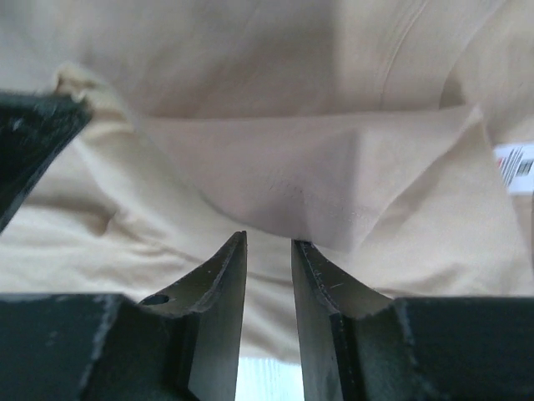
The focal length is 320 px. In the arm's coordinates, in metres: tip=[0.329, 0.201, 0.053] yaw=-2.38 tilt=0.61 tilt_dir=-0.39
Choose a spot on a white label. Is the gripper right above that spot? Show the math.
White label: pixel (517, 159)
Where the gripper would land: (271, 226)
Gap right in the picture ≈ 0.106 m
Gap up in the picture ≈ 0.034 m
Picture right, in the arm's axes = (cos(yaw), sin(yaw)) = (cos(-2.38), sin(-2.38)) = (-0.724, -0.690)
Picture up, in the arm's axes = (-sin(yaw), cos(yaw)) = (0.690, -0.724)
Move = gap right · picture right + gap up · picture up = 0.106 · (-0.724, -0.690) + 0.034 · (0.690, -0.724) = (-0.053, -0.098) m
Target = tip + move = (0.329, 0.201) + (-0.053, -0.098) = (0.276, 0.103) m
Distance to move = √((-0.053)² + (-0.098)²) = 0.111 m
Lined up (within 0.02 m)? 0.111 ≥ 0.02, so no
